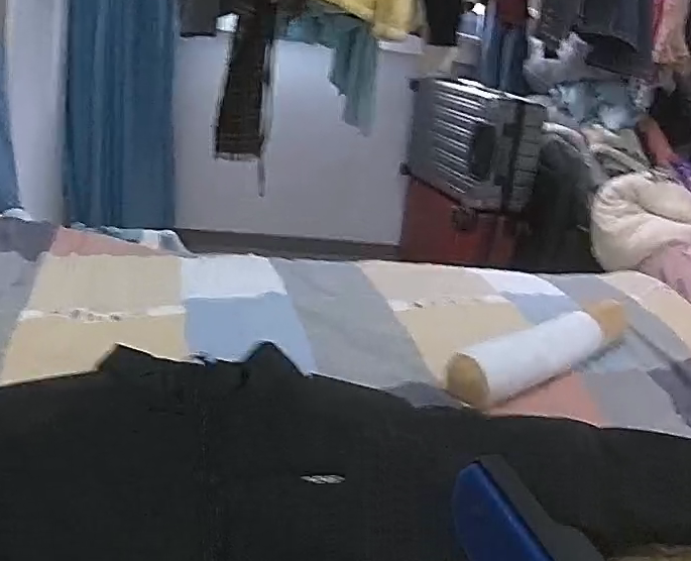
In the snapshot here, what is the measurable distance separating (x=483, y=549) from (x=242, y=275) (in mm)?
941

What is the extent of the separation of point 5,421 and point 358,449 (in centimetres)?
34.7

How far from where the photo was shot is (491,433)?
64.4 cm

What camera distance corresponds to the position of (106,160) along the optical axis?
2159 mm

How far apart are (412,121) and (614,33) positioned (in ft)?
3.560

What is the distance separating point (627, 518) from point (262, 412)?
1.272ft

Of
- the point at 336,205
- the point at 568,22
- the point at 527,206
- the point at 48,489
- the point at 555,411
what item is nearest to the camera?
the point at 48,489

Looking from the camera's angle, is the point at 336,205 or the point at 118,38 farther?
the point at 336,205

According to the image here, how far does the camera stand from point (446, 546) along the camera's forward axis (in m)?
0.480

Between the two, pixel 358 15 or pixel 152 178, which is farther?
pixel 152 178

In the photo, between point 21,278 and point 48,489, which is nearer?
point 48,489

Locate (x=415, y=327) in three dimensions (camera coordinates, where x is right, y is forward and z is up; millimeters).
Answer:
(108, 954, -71)

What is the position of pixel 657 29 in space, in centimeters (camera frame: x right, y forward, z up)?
(104.9, 171.5, 78.2)

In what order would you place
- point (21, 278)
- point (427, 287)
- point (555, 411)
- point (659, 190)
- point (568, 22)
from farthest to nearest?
point (659, 190), point (568, 22), point (427, 287), point (21, 278), point (555, 411)

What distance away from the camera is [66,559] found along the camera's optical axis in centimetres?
38.9

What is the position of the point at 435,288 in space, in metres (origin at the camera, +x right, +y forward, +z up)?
(0.162, 1.108, -0.013)

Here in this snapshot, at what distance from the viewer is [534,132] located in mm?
2057

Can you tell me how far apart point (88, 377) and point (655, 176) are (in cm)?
198.2

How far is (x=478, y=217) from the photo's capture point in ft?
7.008

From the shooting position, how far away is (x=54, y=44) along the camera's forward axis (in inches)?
68.59

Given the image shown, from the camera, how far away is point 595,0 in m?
1.540

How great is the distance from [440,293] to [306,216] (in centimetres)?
161.0

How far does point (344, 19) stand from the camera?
179.7 centimetres
